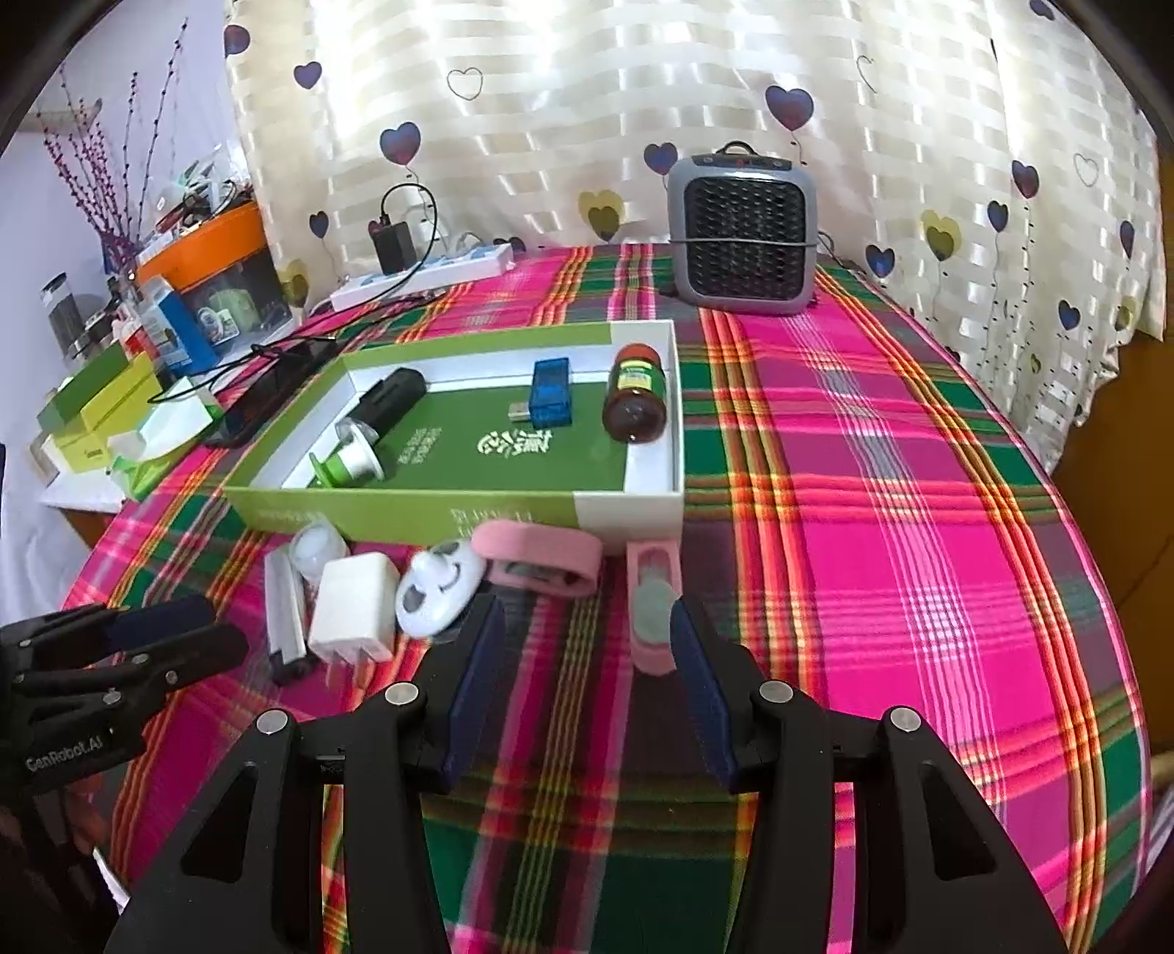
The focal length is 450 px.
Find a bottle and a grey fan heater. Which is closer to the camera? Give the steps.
Bottle: pixel (633, 405), depth ≈ 20.7 cm
Grey fan heater: pixel (743, 240), depth ≈ 28.1 cm
Depths: 20.7 < 28.1
Closer to the camera: bottle
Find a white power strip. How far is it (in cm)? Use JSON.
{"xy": [491, 260], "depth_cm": 47.1}
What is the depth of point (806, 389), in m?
0.24
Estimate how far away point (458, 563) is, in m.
0.16
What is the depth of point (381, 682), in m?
0.15
